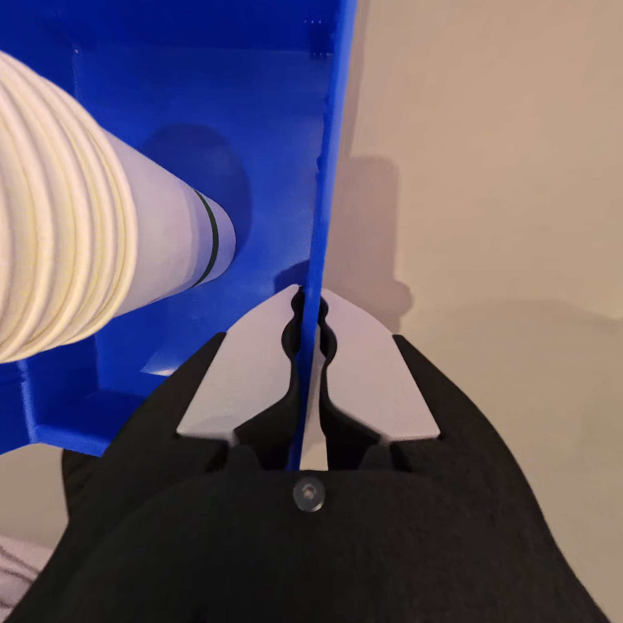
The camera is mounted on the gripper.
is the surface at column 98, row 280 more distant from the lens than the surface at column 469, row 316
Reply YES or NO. NO
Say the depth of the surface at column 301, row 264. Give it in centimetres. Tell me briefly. Roughly 18.4 cm.
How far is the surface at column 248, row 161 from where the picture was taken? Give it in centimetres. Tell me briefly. Roughly 17.4 cm from the viewpoint.
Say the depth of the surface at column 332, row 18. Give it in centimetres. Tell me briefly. Around 13.5 cm.
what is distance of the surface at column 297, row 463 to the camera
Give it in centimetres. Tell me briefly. Roughly 13.0 cm from the viewpoint.
